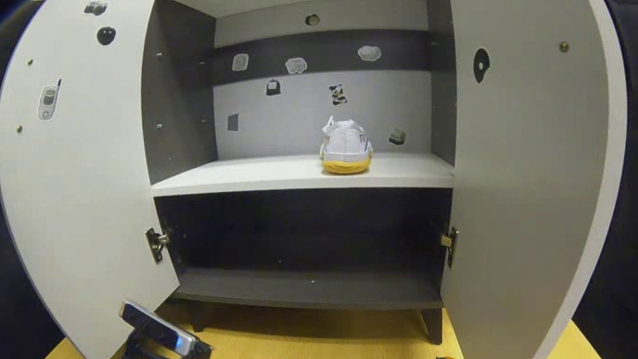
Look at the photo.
Q: More than 16 centimeters between the camera and the spot at (470,53)?
A: Yes
Q: distance camera the spot at (239,195)
Use cm. No need to be exact.
A: 68
Q: Please report the distance between the lens and the spot at (229,74). Use cm. No need to be exact.
A: 64
Q: Find the depth of the spot at (409,71). Use cm. No need to be exact.
A: 58
